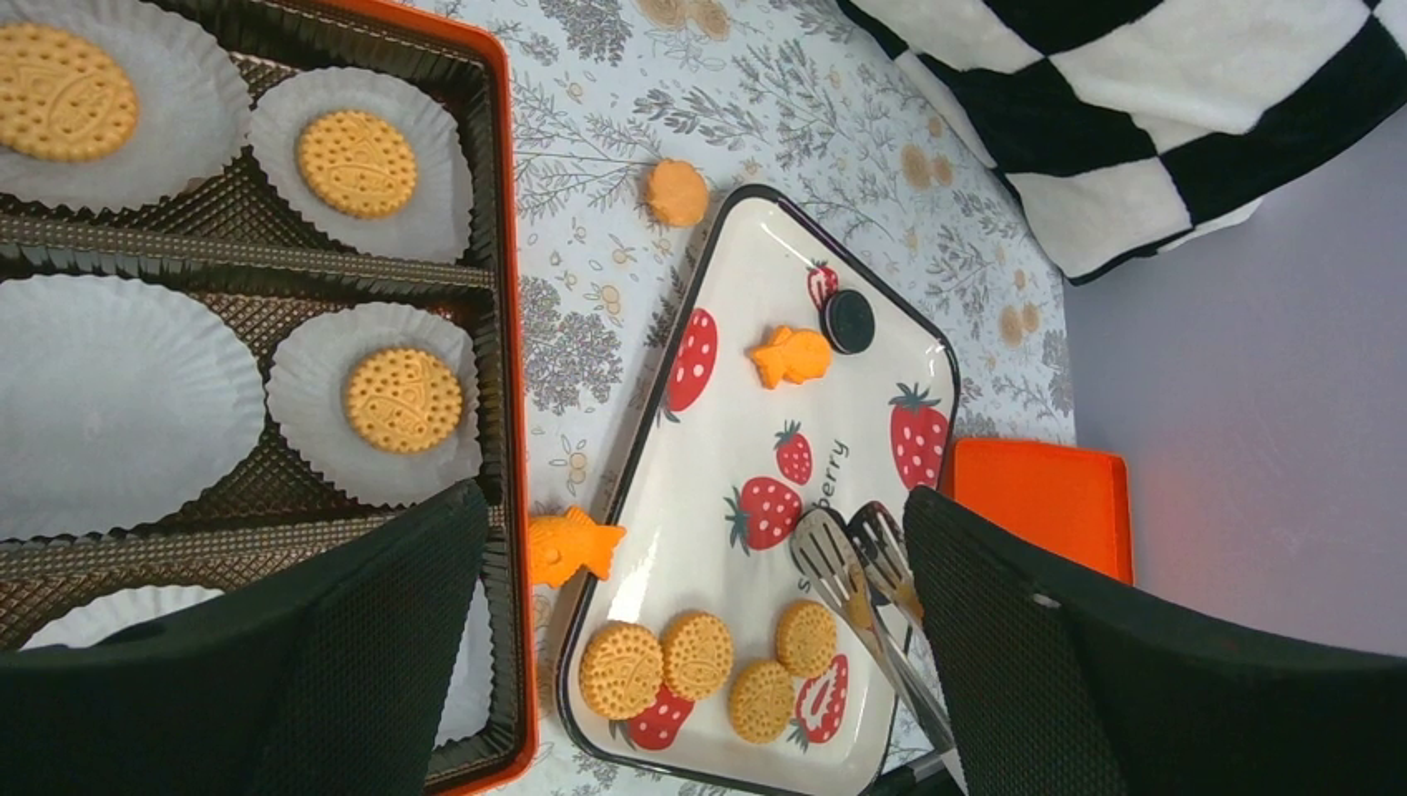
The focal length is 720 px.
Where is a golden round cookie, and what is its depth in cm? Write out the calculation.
Location: (354, 150)
Edges: (356, 111), (356, 216)
Size in pixels = 216 - 111 = 105 px
True size ≈ 4.7 cm
Distance from the camera = focal length * true size / size in pixels = 720 * 4.7 / 105 = 32.2 cm
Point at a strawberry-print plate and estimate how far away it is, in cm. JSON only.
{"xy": [749, 451], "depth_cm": 45.3}
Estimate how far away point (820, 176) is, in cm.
52.5
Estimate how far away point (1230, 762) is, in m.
0.058
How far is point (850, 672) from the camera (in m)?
0.491
